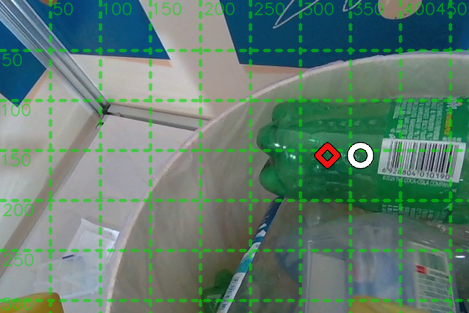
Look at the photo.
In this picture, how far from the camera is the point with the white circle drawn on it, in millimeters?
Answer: 160 mm
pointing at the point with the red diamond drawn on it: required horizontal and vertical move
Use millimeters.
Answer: 64 mm right, then 13 mm up
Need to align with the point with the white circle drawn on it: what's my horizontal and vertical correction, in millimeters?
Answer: 76 mm right, then 17 mm up
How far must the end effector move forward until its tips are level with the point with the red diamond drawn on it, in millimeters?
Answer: 93 mm
